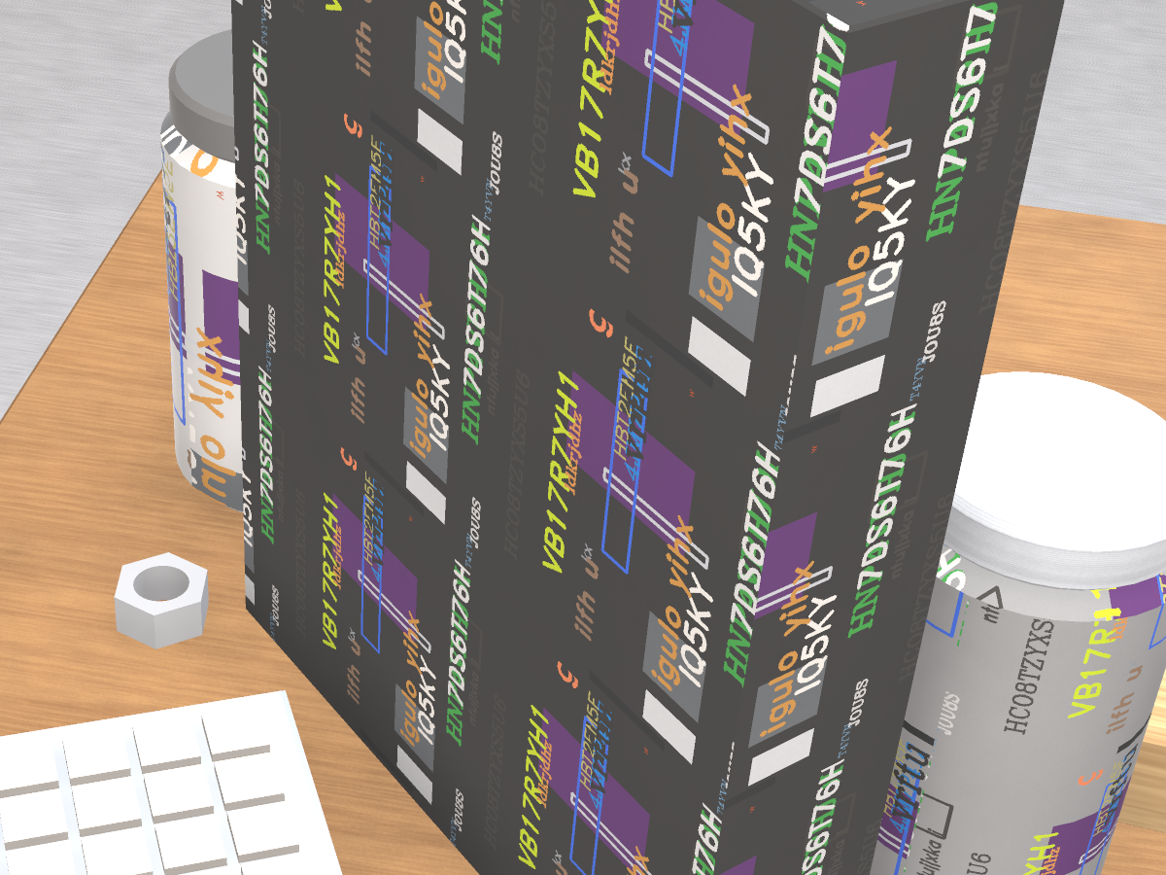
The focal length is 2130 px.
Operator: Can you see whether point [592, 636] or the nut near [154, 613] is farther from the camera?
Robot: nut near [154, 613]
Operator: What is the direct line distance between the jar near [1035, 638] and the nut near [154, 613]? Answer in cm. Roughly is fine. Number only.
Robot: 27
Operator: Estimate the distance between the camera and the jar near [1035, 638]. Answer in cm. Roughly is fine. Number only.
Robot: 49
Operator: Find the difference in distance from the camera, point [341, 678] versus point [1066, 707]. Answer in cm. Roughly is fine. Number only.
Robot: 11
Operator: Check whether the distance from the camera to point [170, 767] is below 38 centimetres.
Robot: No.
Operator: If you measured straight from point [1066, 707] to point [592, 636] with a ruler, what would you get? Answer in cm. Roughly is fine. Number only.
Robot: 11
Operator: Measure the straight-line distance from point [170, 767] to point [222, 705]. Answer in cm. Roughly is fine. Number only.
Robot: 3
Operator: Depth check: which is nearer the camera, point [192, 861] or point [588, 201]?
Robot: point [588, 201]
